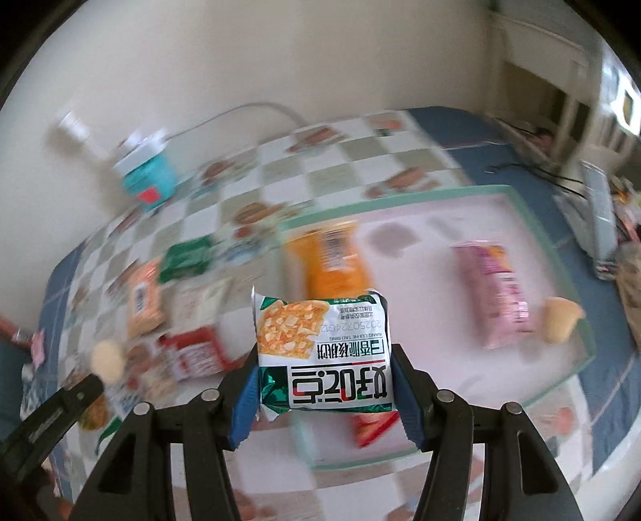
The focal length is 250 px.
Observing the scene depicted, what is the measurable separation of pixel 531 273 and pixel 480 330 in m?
0.103

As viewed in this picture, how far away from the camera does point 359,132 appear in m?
0.365

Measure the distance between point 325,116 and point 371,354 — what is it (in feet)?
1.534

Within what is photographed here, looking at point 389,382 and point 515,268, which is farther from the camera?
point 515,268

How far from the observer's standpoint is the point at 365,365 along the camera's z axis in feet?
0.314

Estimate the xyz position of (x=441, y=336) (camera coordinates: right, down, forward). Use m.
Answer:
(0.103, 0.048, 0.197)

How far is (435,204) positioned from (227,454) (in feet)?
1.121

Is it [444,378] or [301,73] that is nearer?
[444,378]

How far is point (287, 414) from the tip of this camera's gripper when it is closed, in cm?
10.4

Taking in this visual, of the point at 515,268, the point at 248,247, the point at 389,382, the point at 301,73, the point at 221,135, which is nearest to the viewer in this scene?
the point at 389,382

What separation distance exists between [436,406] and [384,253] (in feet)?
0.629

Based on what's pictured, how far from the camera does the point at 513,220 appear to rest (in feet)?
0.783

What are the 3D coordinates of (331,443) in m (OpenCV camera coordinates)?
(0.005, 0.131, 0.171)

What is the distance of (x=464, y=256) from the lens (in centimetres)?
19.9

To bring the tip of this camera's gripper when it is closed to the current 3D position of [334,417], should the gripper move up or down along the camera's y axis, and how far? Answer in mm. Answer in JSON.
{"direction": "down", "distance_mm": 74}

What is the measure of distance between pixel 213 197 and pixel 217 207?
3.2 centimetres

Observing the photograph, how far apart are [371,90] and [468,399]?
0.515m

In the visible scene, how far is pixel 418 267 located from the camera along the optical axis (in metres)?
0.233

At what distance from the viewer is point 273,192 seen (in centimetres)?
32.2

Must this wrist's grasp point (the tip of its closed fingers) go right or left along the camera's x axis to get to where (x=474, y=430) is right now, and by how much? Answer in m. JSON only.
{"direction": "right", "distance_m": 0.048}

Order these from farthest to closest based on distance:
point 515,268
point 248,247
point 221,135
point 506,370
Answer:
point 221,135, point 248,247, point 515,268, point 506,370

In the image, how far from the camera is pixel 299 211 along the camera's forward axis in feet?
0.973

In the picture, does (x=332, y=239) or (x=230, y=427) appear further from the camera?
(x=332, y=239)

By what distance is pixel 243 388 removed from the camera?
8.0 cm

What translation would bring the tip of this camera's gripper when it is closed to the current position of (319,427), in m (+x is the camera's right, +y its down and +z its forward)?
(-0.005, 0.082, 0.049)

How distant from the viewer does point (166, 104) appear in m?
0.280

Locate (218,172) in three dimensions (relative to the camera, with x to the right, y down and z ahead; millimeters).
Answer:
(-190, -197, 382)
